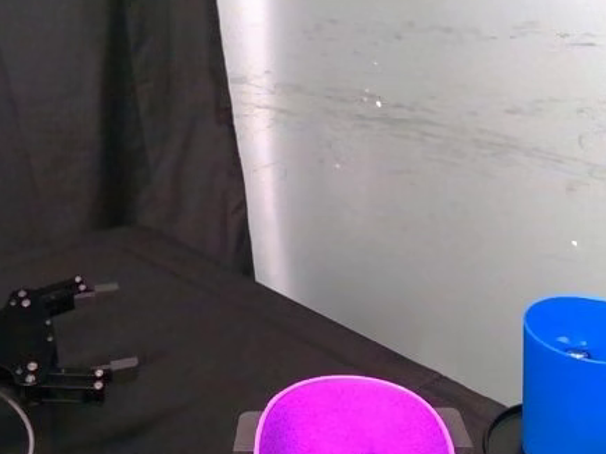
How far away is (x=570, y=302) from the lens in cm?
29.4

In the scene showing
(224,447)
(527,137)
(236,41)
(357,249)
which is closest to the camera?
(224,447)

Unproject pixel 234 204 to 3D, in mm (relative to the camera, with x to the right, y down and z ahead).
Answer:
(-129, -42, 1044)

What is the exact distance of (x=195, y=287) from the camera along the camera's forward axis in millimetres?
695

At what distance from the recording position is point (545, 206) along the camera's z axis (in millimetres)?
702

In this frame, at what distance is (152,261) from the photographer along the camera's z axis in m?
0.771

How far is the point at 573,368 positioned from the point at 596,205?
1.568 feet

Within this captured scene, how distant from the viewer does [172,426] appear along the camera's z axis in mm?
458

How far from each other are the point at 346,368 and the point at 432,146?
0.401 meters

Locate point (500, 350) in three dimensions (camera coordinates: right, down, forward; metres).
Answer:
(0.298, 0.186, 0.815)

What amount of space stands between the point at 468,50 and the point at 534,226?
0.245 meters

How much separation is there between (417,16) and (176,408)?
1.952 feet

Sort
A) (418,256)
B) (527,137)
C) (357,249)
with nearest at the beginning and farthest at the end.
(527,137) < (418,256) < (357,249)

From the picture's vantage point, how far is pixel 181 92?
937 millimetres

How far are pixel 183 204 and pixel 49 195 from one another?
228mm

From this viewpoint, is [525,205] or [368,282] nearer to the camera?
[525,205]

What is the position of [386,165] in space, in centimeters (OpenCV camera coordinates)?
(13.2, -9.7, 87.2)

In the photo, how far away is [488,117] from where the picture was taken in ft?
2.384

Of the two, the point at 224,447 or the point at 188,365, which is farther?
the point at 188,365

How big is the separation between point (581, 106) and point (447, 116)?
0.591ft

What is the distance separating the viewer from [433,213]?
83.3 centimetres

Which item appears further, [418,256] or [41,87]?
[418,256]

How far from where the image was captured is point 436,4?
0.736 m
